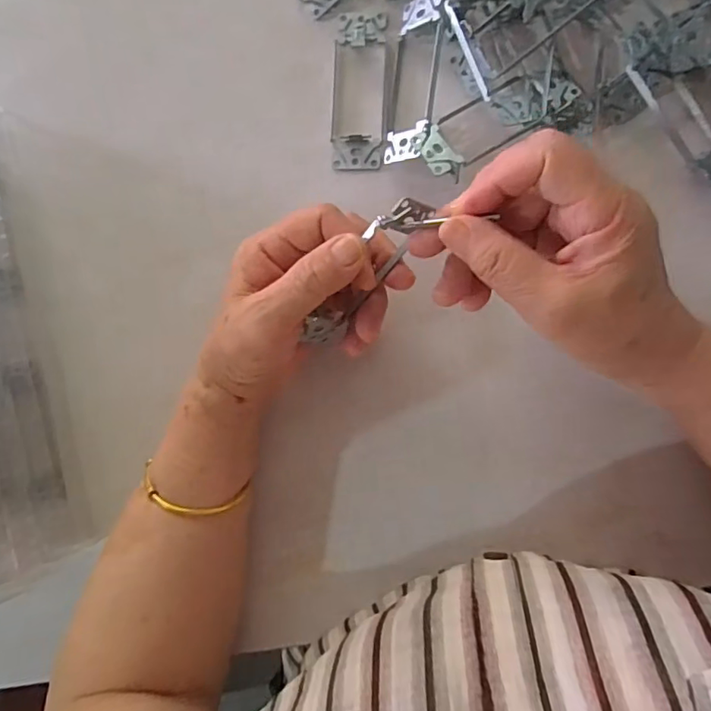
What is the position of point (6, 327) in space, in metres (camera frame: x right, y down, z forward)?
(-0.242, -0.020, 0.363)

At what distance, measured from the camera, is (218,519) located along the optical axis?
0.342 meters

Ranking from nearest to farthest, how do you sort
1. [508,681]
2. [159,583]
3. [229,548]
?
[508,681] < [159,583] < [229,548]

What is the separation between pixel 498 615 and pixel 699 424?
148 mm

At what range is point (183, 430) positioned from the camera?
0.323 meters

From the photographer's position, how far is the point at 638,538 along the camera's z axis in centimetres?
35.4

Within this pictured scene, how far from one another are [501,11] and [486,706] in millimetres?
381

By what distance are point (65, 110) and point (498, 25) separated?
0.315m

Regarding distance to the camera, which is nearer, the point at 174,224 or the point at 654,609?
the point at 654,609

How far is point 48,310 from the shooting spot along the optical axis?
0.389 m

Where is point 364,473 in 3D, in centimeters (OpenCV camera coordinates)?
(0.5, 7.9, 37.4)

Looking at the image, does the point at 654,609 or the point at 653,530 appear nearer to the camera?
the point at 654,609

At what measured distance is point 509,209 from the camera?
0.265m

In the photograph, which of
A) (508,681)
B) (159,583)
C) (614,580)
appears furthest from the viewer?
(159,583)

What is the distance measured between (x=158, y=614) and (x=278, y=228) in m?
0.237

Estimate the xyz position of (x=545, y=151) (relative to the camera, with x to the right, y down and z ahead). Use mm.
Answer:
(82, -89, 232)

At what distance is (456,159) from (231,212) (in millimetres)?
160

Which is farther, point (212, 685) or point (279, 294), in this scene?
point (212, 685)

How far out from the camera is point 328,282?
27.4 cm

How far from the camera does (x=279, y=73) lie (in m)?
0.371

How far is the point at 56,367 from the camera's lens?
1.300 feet

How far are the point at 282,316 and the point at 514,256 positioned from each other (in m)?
0.117

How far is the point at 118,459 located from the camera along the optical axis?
0.399 metres
